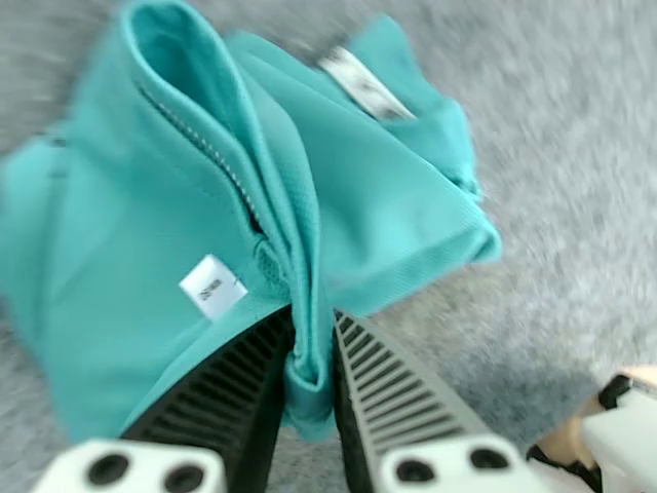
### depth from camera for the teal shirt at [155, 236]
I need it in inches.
about 5.9 in

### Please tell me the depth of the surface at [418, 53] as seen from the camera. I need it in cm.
about 17.7 cm

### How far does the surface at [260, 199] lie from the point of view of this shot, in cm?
about 13.0 cm

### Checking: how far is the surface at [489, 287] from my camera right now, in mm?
about 198 mm

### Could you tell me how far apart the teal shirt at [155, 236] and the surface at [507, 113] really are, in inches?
about 5.5 in

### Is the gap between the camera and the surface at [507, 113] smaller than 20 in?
yes

